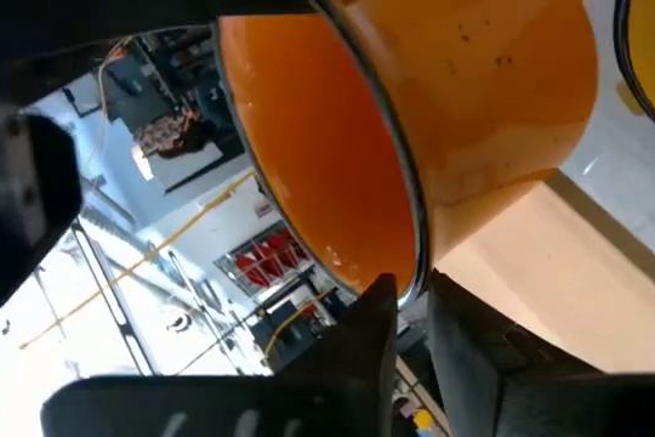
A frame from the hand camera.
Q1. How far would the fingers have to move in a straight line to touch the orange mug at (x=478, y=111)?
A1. approximately 0.050 metres

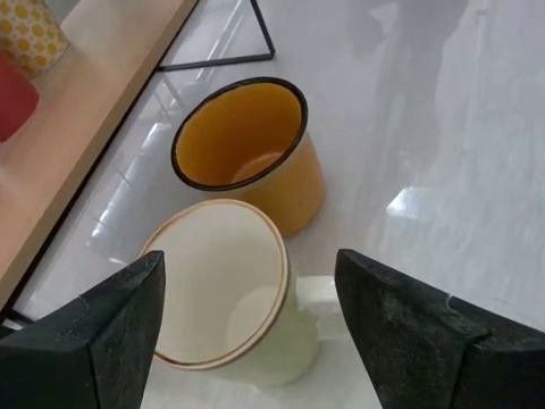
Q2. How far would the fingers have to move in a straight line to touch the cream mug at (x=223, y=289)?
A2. approximately 0.088 metres

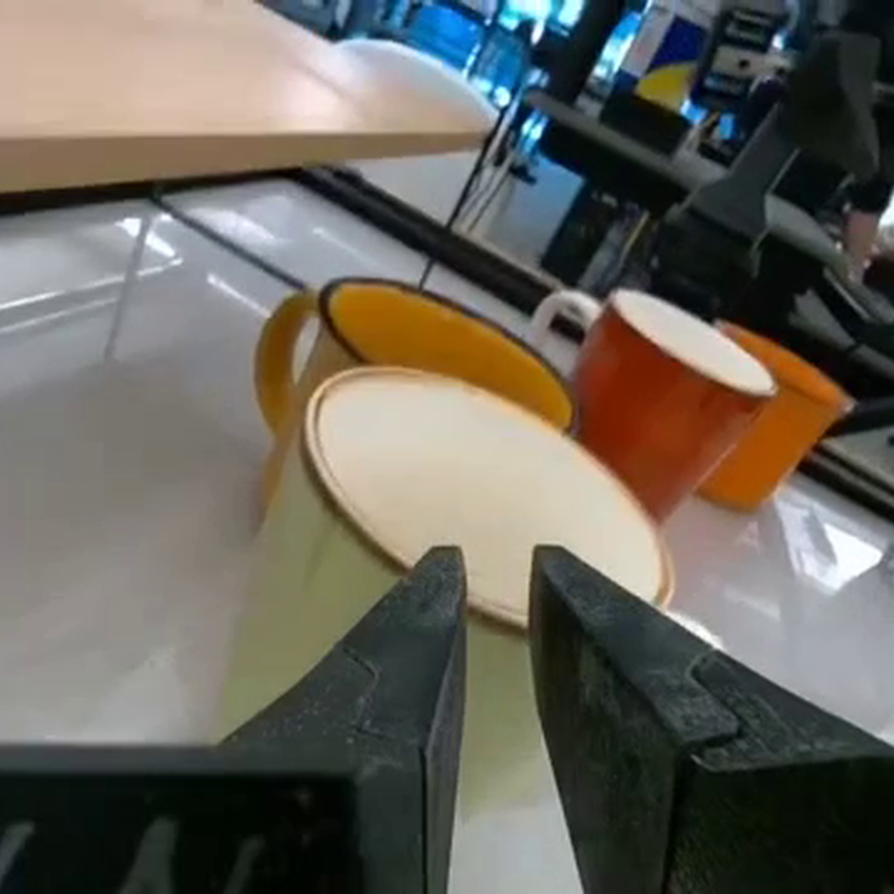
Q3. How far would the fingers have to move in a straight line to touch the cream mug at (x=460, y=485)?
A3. approximately 0.079 metres

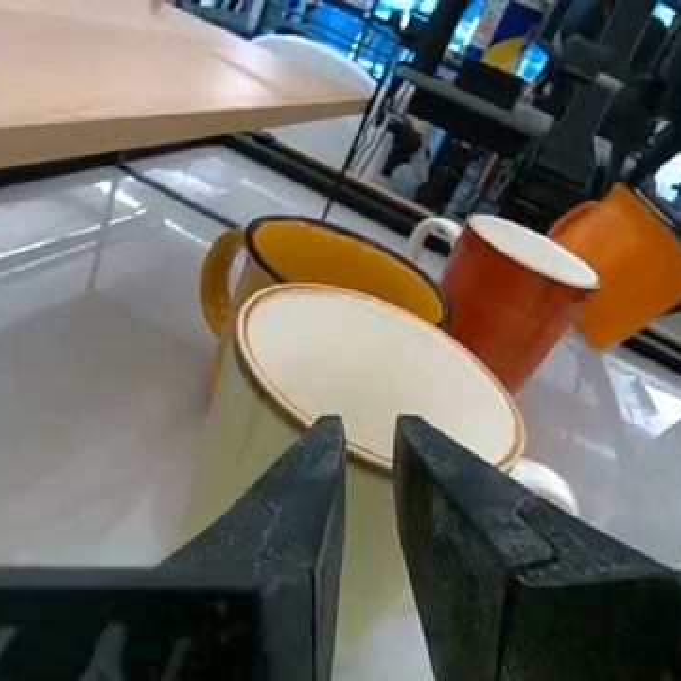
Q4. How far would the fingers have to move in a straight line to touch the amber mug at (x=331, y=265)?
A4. approximately 0.260 metres

